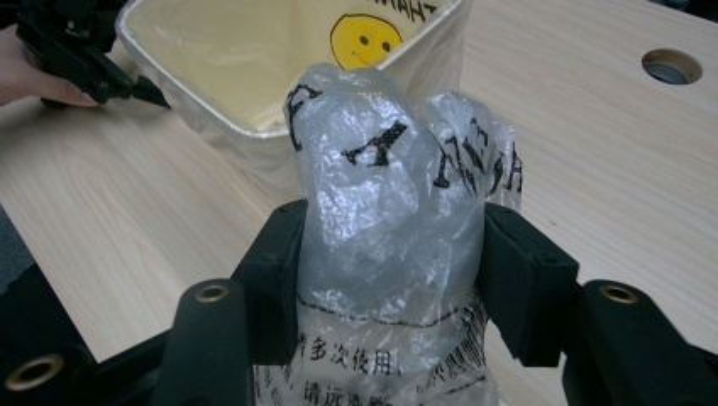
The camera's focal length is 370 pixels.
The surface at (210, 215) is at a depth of 31.1 cm.
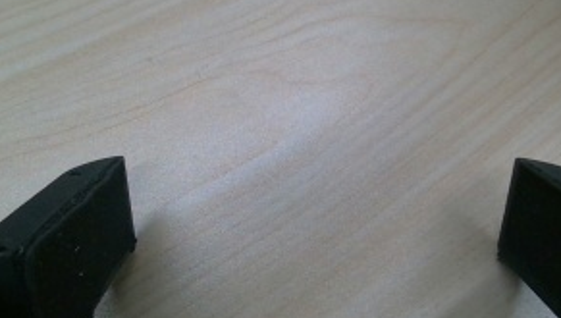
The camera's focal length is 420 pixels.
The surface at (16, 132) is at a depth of 11.5 cm.
